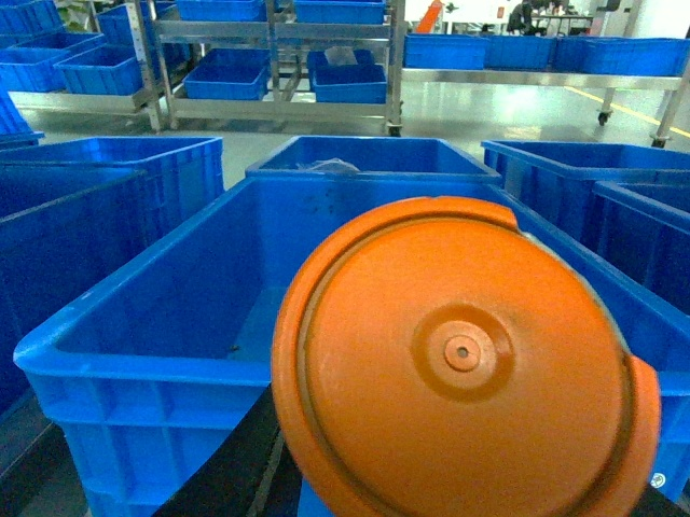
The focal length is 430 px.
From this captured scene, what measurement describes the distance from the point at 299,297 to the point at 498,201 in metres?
0.509

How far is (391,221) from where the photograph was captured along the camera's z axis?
6.6cm

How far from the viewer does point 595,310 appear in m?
0.065

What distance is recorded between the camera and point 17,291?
371 millimetres

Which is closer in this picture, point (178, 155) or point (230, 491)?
point (230, 491)

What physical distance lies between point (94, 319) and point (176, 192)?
0.590 metres

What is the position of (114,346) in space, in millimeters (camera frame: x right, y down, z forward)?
(-133, 43, 241)

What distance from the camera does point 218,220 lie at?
41.3 cm

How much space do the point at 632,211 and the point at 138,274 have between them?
0.520 meters

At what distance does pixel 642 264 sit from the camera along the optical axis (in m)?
0.487

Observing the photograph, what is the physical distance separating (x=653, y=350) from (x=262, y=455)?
0.796ft

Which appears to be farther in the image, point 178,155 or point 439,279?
point 178,155

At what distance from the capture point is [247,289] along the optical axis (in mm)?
517

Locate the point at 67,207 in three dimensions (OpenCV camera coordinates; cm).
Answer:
(-28.7, -6.2, 43.3)

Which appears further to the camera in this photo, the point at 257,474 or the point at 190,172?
the point at 190,172

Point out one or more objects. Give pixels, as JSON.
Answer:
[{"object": "orange cap", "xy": [464, 355]}]

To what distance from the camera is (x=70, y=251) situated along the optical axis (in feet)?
1.452

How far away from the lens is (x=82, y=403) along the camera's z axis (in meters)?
0.184
